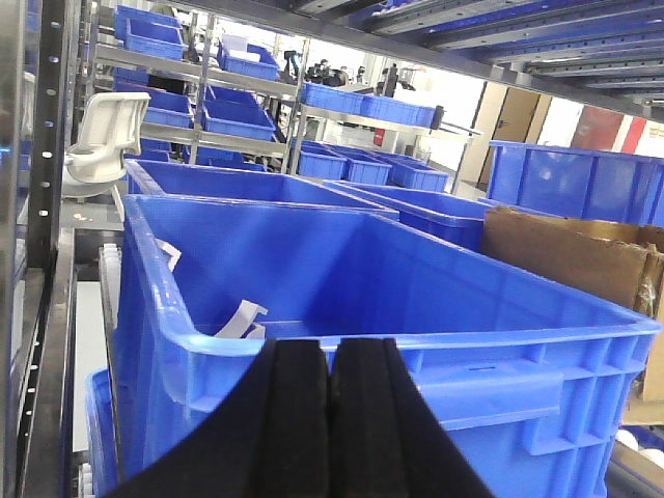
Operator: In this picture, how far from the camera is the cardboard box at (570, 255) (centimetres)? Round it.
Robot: About 65 centimetres.
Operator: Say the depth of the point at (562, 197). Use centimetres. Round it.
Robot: About 106 centimetres.
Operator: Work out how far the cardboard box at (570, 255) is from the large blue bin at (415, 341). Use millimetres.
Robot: About 467 millimetres.
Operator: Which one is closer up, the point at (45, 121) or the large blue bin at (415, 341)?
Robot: The large blue bin at (415, 341).
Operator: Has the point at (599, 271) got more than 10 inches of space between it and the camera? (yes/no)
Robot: Yes.
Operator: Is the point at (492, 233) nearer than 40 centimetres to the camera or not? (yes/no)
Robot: No.
